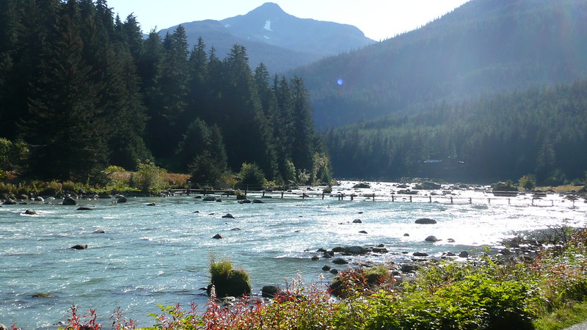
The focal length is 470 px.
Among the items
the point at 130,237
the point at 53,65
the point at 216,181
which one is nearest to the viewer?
the point at 130,237

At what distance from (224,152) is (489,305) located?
62.1 metres

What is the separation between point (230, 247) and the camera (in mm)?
22031

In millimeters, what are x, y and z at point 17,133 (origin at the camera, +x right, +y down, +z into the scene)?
(-31460, -3561, 53812)

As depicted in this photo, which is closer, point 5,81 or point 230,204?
point 230,204

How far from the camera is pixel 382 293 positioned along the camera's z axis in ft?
24.0

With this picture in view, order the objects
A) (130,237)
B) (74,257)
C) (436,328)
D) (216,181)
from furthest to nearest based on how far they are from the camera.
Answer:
(216,181) → (130,237) → (74,257) → (436,328)

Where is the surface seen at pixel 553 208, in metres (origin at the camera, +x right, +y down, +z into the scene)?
(26.70, 4.48, 48.38)

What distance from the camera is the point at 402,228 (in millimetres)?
31359

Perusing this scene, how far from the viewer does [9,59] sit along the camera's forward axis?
5919 cm

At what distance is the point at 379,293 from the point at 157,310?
22.6 ft

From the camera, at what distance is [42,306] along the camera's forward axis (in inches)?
484

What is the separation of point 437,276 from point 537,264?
8.89 feet

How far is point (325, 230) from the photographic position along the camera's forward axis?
29.5 meters

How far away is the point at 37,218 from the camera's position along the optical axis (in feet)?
93.0

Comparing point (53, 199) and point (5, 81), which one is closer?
point (53, 199)

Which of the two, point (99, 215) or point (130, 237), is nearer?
point (130, 237)

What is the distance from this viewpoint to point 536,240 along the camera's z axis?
80.5ft

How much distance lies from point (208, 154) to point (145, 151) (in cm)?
1101

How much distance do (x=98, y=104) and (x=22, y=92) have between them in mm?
8817

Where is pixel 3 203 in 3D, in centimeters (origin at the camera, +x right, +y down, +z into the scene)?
(-2165, 287, 3516)

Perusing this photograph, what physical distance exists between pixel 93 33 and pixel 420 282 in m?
67.4

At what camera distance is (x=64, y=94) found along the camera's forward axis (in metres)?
48.0
